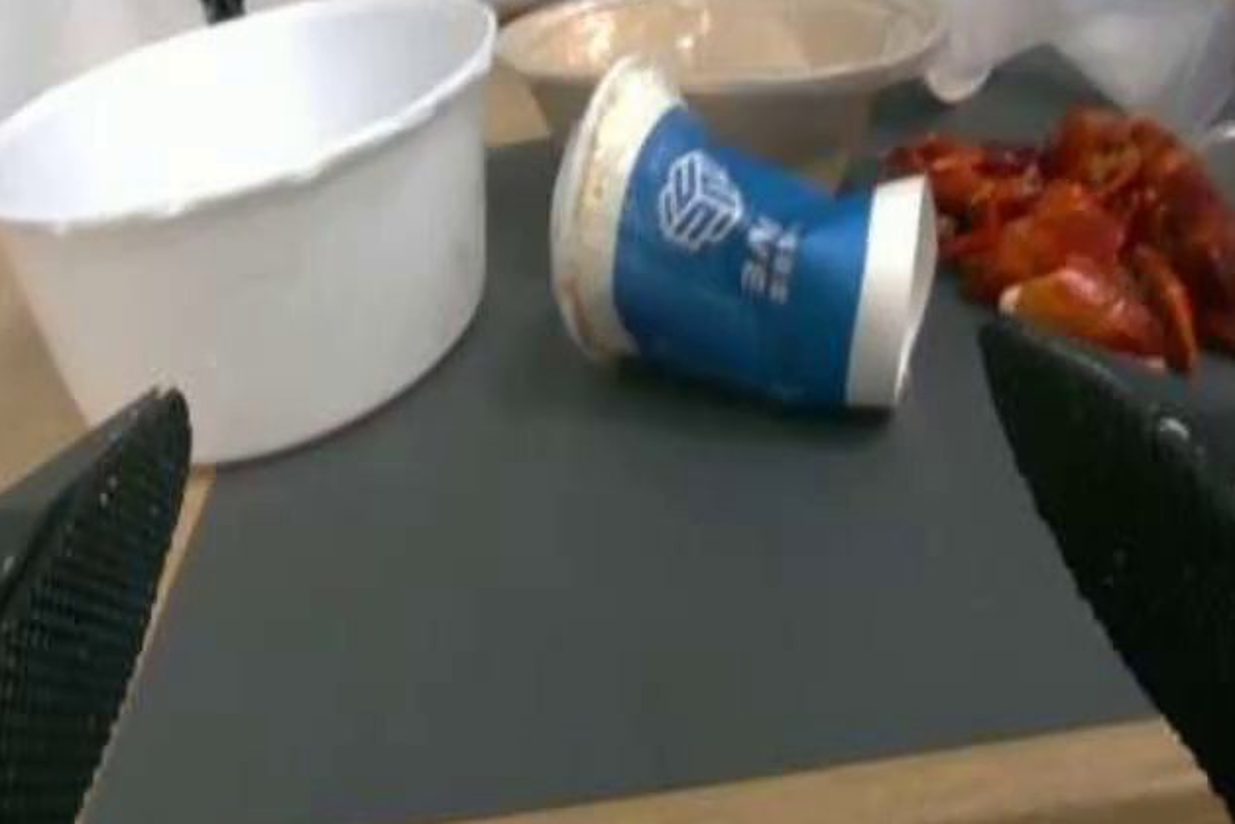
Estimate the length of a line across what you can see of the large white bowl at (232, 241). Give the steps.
Physical span ≈ 17.9 cm
Opposite edges: (33, 311), (483, 154)
Span in the image = sqrt((483 - 33)^2 + (311 - 154)^2) = 477 px
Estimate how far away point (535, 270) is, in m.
0.46
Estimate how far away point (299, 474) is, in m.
0.36
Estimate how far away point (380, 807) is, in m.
0.25
